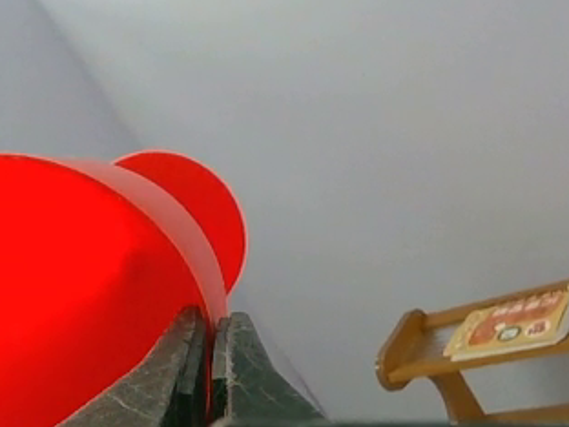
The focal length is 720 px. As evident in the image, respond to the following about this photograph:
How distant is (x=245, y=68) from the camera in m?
0.834

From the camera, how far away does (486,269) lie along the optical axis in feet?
2.567

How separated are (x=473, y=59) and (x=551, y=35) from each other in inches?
2.90

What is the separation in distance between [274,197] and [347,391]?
12.94 inches

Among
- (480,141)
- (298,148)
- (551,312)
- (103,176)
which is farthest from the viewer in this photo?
(298,148)

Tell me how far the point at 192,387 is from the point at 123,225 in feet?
0.176

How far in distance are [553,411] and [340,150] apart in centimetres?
35.3

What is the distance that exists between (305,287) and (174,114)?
29.3cm

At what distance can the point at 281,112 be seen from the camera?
83.9cm

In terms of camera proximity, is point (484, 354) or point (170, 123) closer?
point (484, 354)

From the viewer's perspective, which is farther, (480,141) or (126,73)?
(126,73)

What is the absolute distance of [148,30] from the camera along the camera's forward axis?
0.894 meters

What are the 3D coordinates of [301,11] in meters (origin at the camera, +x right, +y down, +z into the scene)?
(0.017, -0.207, 0.747)

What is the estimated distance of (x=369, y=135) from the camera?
78.2 cm

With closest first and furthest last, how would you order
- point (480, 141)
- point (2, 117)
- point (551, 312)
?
1. point (551, 312)
2. point (480, 141)
3. point (2, 117)

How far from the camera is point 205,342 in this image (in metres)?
0.126

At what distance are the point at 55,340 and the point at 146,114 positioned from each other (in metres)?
0.868

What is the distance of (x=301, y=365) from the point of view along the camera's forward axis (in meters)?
1.092

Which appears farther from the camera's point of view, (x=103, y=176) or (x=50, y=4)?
(x=50, y=4)

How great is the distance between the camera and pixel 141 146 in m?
1.035

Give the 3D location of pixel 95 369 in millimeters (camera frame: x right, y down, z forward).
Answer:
(-40, 33, 148)

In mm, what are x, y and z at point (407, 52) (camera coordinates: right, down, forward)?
(117, -154, 700)

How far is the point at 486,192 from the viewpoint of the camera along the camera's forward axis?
2.399ft
